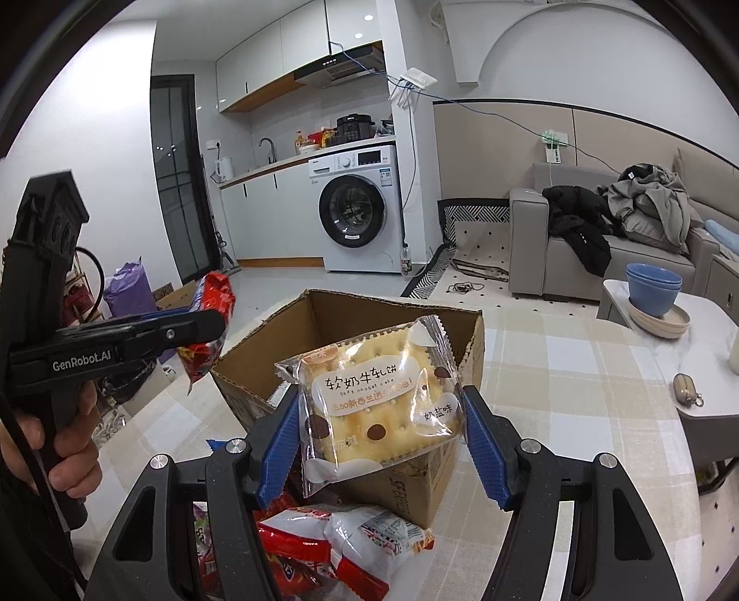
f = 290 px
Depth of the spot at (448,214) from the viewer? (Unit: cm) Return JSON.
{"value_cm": 235.7}
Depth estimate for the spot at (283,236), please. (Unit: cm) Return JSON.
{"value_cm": 260.5}
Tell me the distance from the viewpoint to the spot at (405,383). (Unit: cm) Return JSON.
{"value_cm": 11.3}
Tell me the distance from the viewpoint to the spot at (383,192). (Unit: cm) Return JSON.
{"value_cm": 195.2}
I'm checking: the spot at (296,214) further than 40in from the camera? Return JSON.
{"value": true}
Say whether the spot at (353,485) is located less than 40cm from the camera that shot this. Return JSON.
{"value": true}
